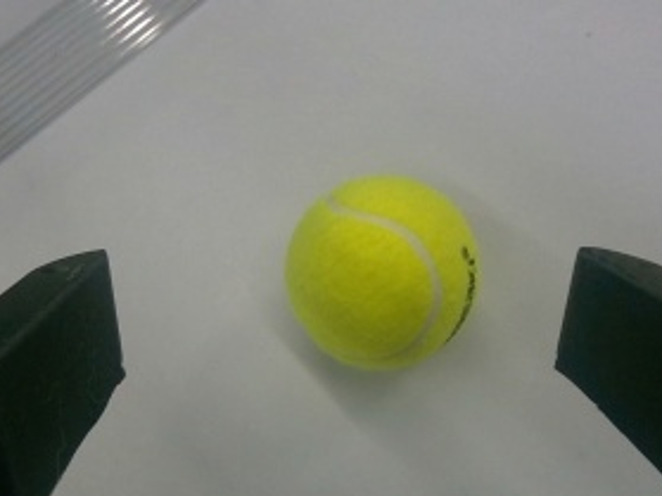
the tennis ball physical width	0.06 metres
